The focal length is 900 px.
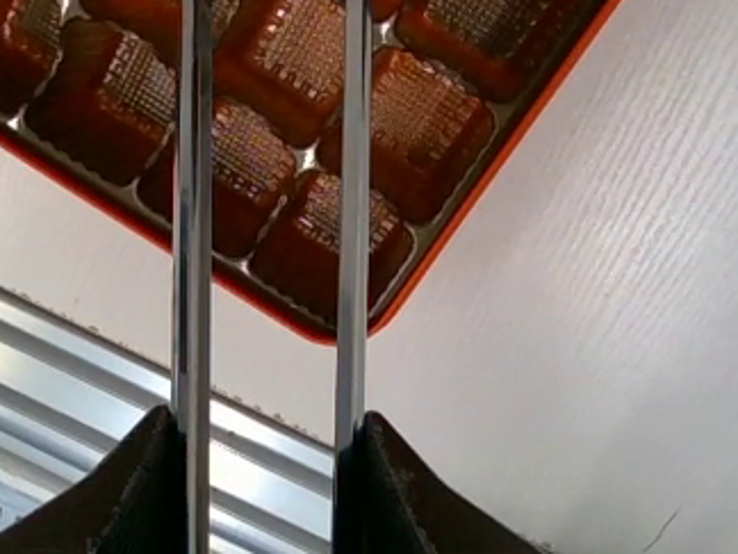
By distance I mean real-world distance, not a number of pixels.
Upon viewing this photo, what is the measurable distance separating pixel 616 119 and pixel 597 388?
0.326 ft

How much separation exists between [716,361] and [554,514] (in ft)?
0.284

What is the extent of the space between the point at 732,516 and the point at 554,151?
0.159m

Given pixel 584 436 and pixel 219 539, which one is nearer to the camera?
pixel 584 436

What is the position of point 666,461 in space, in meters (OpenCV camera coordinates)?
(0.112, 0.070, 0.346)

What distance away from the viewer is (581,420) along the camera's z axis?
13.55 inches

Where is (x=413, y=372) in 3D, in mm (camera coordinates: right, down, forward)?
(16, 37, 346)

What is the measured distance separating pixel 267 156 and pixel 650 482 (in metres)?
0.192

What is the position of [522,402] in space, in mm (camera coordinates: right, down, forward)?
(58, 48, 345)

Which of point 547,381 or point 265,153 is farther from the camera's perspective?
point 547,381

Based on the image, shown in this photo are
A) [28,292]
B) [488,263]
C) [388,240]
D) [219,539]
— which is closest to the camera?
[388,240]

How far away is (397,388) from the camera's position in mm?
349

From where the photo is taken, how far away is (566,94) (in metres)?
0.305

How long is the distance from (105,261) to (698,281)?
0.721 ft

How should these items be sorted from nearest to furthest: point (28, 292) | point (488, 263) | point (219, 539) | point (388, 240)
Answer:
point (388, 240), point (488, 263), point (28, 292), point (219, 539)

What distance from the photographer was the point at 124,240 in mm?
343

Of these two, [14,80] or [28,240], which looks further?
[28,240]

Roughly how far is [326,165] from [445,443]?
0.126 m

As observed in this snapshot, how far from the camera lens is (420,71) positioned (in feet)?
0.980

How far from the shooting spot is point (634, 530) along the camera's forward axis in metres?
0.357

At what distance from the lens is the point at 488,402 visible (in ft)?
1.137

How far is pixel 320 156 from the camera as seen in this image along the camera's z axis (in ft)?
0.975

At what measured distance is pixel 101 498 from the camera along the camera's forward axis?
9.7 centimetres
